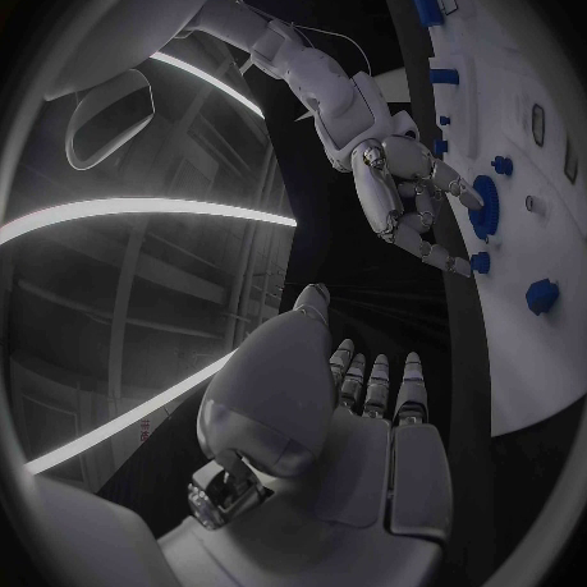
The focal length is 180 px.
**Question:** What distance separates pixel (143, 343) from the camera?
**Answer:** Approximately 162.7 centimetres.

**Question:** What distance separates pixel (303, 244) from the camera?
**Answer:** Approximately 158.7 centimetres.

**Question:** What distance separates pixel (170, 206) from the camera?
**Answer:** Approximately 116.7 centimetres.

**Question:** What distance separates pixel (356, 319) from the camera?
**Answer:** Approximately 97.4 centimetres.

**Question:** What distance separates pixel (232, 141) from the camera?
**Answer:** Approximately 225.2 centimetres.

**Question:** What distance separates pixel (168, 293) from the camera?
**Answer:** Approximately 184.7 centimetres.

